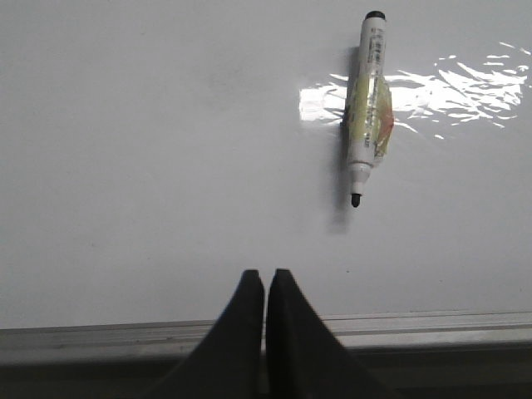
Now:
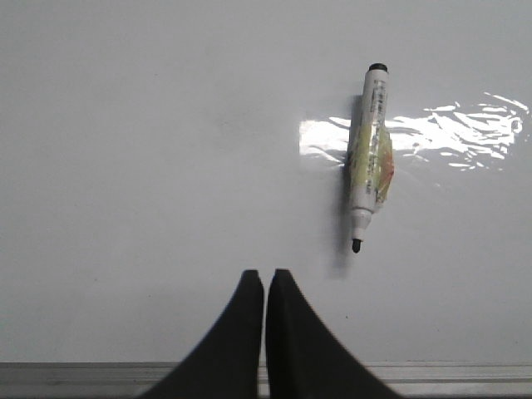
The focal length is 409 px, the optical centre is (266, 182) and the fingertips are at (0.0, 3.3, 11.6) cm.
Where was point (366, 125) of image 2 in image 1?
[364, 76]
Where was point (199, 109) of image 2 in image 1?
[190, 68]
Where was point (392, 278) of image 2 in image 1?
[393, 231]
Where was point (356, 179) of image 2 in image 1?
[354, 133]
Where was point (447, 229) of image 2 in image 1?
[449, 181]
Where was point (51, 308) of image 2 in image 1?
[51, 275]
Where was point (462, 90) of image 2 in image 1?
[464, 38]
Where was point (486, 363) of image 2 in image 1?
[491, 311]
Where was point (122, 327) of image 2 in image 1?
[123, 291]
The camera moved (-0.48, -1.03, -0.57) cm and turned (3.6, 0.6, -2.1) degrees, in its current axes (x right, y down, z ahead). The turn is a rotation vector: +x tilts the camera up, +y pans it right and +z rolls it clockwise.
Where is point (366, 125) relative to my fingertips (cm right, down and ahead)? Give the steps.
Same point in image 1: (364, 76)
Lens distortion: small
With the camera's turn undone = (364, 76) rotated by (-3.6, -0.6, 2.1) degrees = (361, 107)
Parallax in y = 107 - 125 = -18 px
Pixels from centre = 107 - 182 = -75 px
Depth = (focal length · move down - pixels from centre · move ahead) / parallax = (409 · (-1.03) - (-75) · (-0.57)) / (-18) = (-421.27 - 42.75) / (-18) = -464.02 / (-18) = 25.8 cm
Right of the camera = (x - centre x) · depth / focal length = (366 - 266) · 25.8 / 409 = 6.3 cm
Down from the camera = (y - centre y) · depth / focal length = (125 - 182) · 25.8 / 409 = -3.6 cm
Offset = (right, down, depth) - fingertips = (6.3, -3.6, 25.8) - (0.0, 3.3, 11.6) = (6.3, -6.9, 14.2) cm
Between the fingers? no
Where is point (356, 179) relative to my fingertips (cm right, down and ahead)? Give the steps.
Same point in image 1: (354, 133)
Lens distortion: small
With the camera's turn undone = (354, 133) rotated by (-3.6, -0.6, 2.1) degrees = (350, 162)
Parallax in y = 162 - 179 = -17 px
Pixels from centre = 162 - 182 = -20 px
Depth = (focal length · move down - pixels from centre · move ahead) / parallax = (409 · (-1.03) - (-20) · (-0.57)) / (-17) = (-421.27 - 11.4) / (-17) = -432.67 / (-17) = 25.5 cm
Right of the camera = (x - centre x) · depth / focal length = (356 - 266) · 25.5 / 409 = 5.6 cm
Down from the camera = (y - centre y) · depth / focal length = (179 - 182) · 25.5 / 409 = -0.2 cm
Offset = (right, down, depth) - fingertips = (5.6, -0.2, 25.5) - (0.0, 3.3, 11.6) = (5.6, -3.5, 13.9) cm
Between the fingers? no
